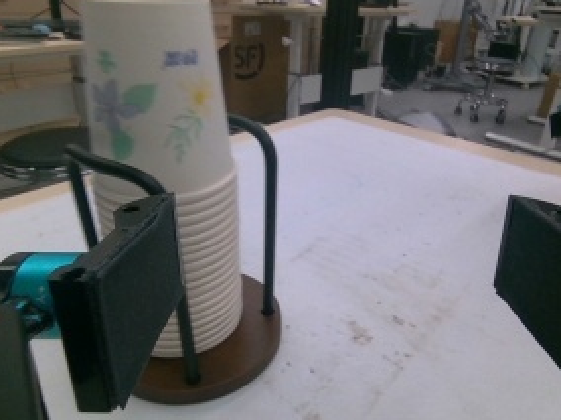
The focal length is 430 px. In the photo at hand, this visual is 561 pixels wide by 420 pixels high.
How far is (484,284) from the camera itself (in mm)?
321

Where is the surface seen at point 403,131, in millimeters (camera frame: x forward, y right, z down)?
(704, 205, -131)

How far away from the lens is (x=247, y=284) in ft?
0.978

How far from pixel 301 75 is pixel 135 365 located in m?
2.336

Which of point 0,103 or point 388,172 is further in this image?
point 0,103

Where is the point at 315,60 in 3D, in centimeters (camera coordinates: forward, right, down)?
(252.1, 20.6, -88.2)

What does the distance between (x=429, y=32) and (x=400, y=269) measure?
454.6 centimetres

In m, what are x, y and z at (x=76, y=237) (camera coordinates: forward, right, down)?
(0.368, -0.172, 0.023)

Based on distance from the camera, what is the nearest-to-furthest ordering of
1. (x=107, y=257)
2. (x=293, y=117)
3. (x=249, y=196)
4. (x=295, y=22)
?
(x=107, y=257) → (x=249, y=196) → (x=295, y=22) → (x=293, y=117)

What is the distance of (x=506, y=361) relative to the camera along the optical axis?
25.3 centimetres

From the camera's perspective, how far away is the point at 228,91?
101.48 inches

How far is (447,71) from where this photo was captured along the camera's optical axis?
4.499 m

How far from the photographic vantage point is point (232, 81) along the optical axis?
2569 mm

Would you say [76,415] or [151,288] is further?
[76,415]

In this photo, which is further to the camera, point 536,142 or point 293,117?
point 536,142

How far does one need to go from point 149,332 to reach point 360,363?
0.193 m

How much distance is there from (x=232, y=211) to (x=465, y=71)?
4.871 meters

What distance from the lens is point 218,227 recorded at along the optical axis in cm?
21.8

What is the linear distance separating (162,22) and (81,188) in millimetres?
91

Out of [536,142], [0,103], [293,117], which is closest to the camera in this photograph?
[0,103]

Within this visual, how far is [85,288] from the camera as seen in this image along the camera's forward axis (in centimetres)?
6.7

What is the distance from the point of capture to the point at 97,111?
0.184 meters

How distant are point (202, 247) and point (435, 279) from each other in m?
0.198
